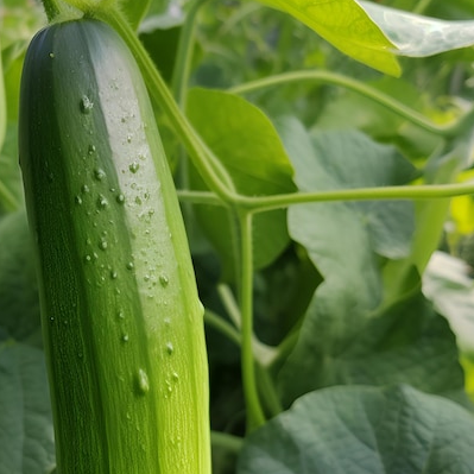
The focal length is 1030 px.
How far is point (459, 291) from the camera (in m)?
0.490
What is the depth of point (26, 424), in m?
0.381
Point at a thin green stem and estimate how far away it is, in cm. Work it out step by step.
Position in the image: (246, 328)
Opposite edges: (244, 214), (251, 430)
Size in the image = sqrt((251 - 244)^2 + (430 - 214)^2) = 216 px
Actual size ≈ 8.0 cm
Depth = focal length * actual size / size in the image = 1030 * 8.0 / 216 = 38.1 cm
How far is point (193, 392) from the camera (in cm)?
30.9
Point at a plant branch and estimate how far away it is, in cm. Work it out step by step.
Position in the image: (174, 113)
Opposite edges: (109, 8), (231, 201)
Size in the image = sqrt((231 - 109)^2 + (201 - 8)^2) = 228 px
Actual size ≈ 7.7 cm
Depth = focal length * actual size / size in the image = 1030 * 7.7 / 228 = 34.8 cm
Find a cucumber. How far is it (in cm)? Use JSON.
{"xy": [114, 309], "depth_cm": 29.7}
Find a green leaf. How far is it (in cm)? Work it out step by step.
Position in the image: (244, 171)
Opposite edges: (227, 93), (260, 266)
Size in the image = sqrt((260 - 227)^2 + (266 - 93)^2) = 176 px
Actual size ≈ 7.2 cm
Depth = focal length * actual size / size in the image = 1030 * 7.2 / 176 = 42.1 cm
